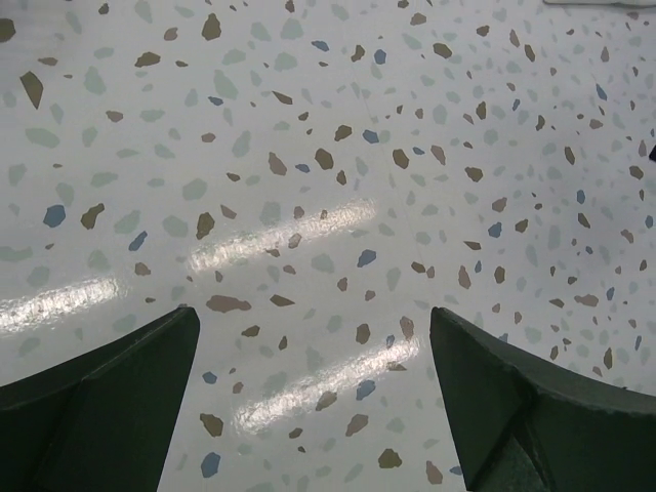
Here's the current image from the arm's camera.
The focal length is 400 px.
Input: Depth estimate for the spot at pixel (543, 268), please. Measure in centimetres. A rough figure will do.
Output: 38 centimetres.
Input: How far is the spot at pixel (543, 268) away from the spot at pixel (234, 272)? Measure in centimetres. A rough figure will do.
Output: 29 centimetres.
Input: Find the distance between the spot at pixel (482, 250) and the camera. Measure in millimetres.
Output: 364 millimetres.
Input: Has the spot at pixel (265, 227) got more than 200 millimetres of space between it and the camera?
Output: Yes.
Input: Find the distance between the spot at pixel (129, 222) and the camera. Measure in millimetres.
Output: 276 millimetres.
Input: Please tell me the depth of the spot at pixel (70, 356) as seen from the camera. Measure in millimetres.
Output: 252 millimetres.
